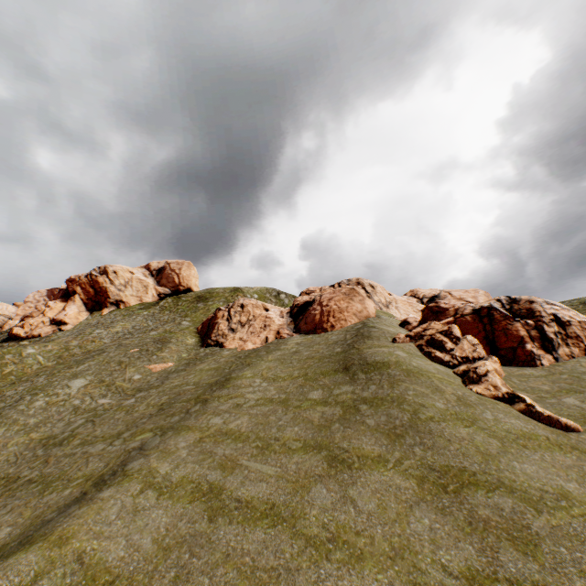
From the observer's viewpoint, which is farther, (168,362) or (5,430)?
(168,362)

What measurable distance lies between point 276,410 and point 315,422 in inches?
98.5

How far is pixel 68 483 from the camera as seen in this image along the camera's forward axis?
12.7 metres

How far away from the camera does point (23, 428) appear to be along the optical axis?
20.3 metres

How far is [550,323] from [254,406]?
22.7 meters

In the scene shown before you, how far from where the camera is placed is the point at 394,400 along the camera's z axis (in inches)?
546

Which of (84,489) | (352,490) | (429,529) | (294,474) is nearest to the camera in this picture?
(429,529)

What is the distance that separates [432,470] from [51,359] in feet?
141

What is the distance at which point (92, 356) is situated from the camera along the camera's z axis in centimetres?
3403

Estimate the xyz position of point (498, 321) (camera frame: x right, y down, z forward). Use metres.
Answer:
(16.36, 2.29, 23.31)

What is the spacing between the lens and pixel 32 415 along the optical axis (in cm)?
2180

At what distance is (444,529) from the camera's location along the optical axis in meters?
8.09

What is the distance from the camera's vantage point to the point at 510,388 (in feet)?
49.6

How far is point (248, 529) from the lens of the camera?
27.8 feet

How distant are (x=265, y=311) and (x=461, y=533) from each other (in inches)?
1309

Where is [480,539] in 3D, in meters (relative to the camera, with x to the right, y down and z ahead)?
(4.94, 6.51, 7.73)

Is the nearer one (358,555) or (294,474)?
(358,555)

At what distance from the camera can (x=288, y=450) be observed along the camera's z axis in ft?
38.8

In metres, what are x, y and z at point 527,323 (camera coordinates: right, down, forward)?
(17.97, 2.35, 22.42)

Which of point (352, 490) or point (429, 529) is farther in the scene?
point (352, 490)

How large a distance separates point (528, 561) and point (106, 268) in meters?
73.7

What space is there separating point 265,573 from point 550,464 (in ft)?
32.6

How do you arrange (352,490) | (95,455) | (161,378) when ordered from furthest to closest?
(161,378)
(95,455)
(352,490)
